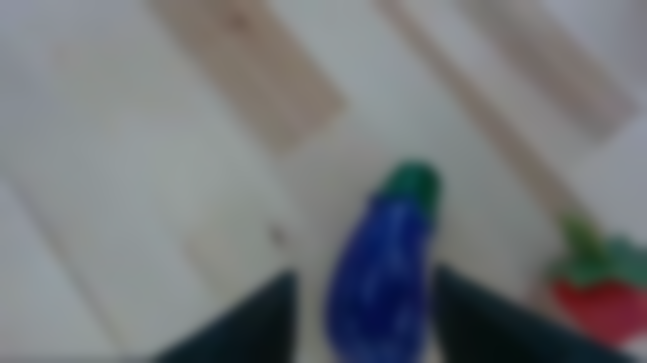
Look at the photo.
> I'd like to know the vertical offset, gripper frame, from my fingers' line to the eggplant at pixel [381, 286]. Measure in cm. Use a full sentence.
The up/down offset of the eggplant at pixel [381, 286] from the tool axis, in the tool frame, is 0.3cm down.
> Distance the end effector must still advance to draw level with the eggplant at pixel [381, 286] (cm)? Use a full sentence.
Moving straight along its axis, the tool tip reaches the level of the eggplant at pixel [381, 286] after 0.6cm.
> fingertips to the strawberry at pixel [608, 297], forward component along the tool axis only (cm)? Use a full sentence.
The approach depth from the fingertips to the strawberry at pixel [608, 297] is about 0.7cm.
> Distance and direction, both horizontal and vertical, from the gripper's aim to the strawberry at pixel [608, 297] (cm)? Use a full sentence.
To aim the arm at the strawberry at pixel [608, 297], jog it 7.8cm right and 0.9cm down.
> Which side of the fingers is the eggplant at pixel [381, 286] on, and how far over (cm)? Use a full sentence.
The left-right offset of the eggplant at pixel [381, 286] with respect to the end effector is 0.7cm right.
